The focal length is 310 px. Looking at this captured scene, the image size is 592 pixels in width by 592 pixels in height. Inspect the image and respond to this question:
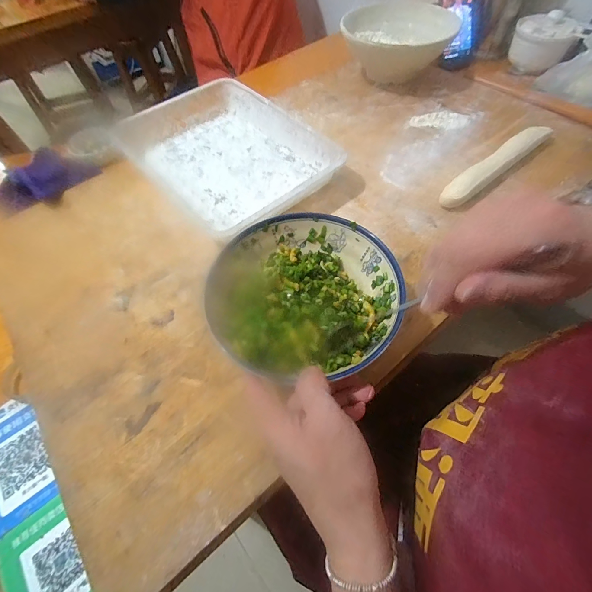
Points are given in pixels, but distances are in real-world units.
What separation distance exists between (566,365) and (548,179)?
1.239 ft

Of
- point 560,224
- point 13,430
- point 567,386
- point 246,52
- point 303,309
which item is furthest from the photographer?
point 246,52

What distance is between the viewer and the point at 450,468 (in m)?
0.199

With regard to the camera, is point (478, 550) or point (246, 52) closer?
point (478, 550)

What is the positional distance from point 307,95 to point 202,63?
2.281ft

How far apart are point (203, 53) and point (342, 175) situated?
2.869ft

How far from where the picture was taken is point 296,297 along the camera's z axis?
284mm

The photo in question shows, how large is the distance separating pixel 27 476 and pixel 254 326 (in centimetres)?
27.8

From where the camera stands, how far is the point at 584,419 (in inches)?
6.50

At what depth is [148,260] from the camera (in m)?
0.411

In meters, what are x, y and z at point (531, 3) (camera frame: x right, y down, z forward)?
(0.503, -0.626, 0.653)

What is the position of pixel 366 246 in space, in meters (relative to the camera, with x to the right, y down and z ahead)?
(0.075, -0.052, 0.325)

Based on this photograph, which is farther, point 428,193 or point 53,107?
point 53,107

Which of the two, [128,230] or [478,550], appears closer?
[478,550]

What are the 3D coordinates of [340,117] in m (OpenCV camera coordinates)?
(0.083, -0.331, 0.567)

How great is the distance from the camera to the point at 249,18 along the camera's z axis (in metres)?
0.912

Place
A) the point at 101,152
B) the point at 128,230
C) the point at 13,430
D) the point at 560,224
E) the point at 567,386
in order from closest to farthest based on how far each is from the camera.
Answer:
the point at 560,224
the point at 567,386
the point at 13,430
the point at 128,230
the point at 101,152

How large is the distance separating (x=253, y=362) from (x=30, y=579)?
266 mm

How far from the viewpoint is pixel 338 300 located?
29.0 cm

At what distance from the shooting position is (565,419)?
6.69 inches

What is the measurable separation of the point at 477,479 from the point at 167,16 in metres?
2.521

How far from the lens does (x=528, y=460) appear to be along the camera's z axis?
0.557 ft

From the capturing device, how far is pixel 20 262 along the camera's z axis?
1.364 feet
